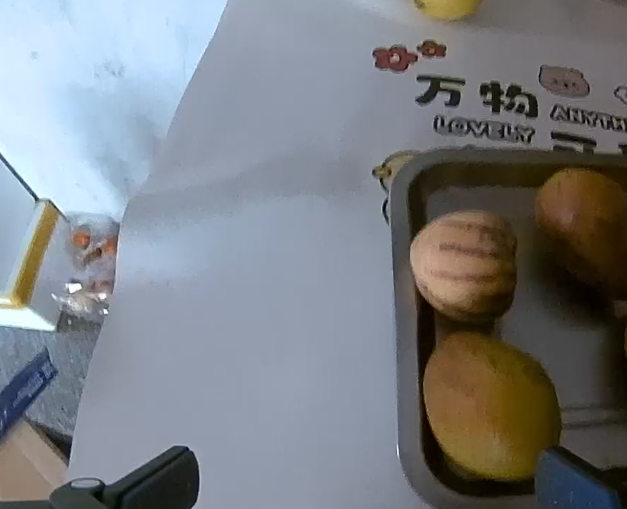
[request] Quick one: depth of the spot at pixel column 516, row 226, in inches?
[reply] About 11.1 in from the camera.
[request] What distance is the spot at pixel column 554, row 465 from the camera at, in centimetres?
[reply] I'd estimate 11.0 cm.
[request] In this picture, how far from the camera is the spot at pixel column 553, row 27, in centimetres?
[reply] Its depth is about 37.2 cm.
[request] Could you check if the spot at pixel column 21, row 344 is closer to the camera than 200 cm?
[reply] Yes.
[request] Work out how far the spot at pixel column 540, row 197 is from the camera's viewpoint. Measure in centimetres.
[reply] Looks like 25.8 cm.
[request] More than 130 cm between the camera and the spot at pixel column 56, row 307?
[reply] No.
